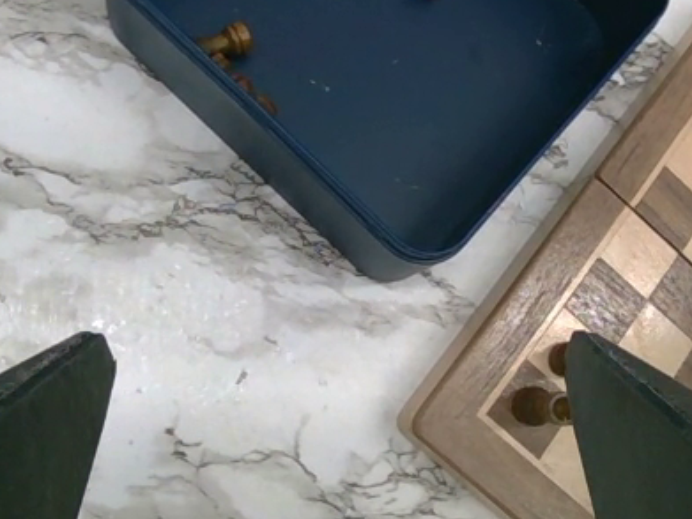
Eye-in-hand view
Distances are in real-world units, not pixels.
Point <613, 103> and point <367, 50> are 13.0 cm apart.
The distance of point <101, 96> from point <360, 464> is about 19.3 cm.
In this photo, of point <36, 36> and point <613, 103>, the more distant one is point <613, 103>.
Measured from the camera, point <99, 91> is 33.1 cm away.
